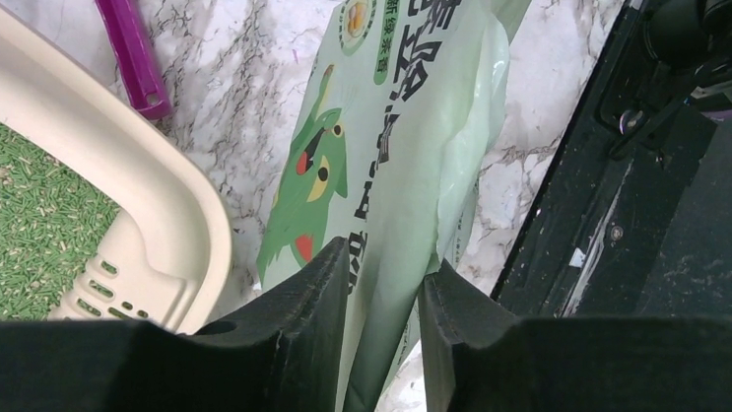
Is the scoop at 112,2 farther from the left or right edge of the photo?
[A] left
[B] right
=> [B]
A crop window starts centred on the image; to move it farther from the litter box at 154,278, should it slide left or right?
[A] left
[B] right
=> [B]
